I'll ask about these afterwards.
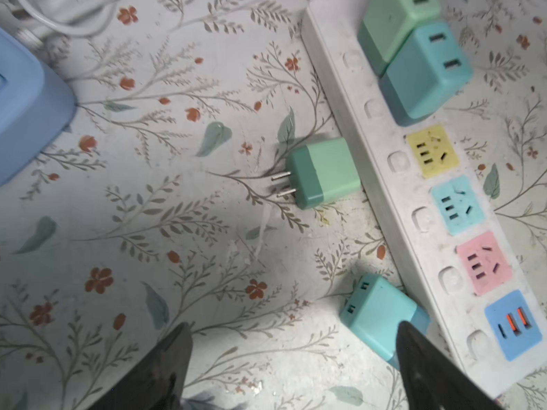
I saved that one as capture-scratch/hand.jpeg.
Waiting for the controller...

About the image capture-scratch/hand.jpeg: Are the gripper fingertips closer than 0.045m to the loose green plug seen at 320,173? no
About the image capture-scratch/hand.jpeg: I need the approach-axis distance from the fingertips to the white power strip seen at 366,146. Along the tool axis, the white power strip seen at 366,146 sits beyond the tool tip by 0.110m.
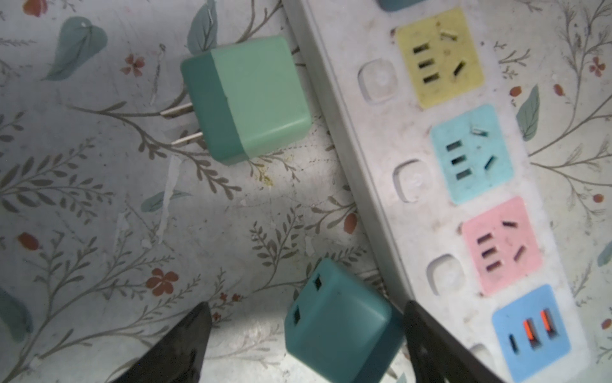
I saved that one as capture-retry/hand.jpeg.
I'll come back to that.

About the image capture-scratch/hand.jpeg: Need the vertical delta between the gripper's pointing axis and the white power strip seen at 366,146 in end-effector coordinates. In tool coordinates, the vertical delta from the gripper's pointing axis to the white power strip seen at 366,146 is 0.045m up.
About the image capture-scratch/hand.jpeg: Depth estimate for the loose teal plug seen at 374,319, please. The estimated depth of the loose teal plug seen at 374,319 from the camera is 0.152m.
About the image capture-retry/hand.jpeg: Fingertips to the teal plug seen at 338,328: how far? The Euclidean distance from the gripper fingertips to the teal plug seen at 338,328 is 0.016m.
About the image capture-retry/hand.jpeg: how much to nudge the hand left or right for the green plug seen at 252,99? Compared with the fingertips, the green plug seen at 252,99 sits off to the side by 0.021m left.
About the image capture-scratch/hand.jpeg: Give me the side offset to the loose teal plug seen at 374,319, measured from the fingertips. The off-center distance of the loose teal plug seen at 374,319 from the gripper centerline is 0.054m right.
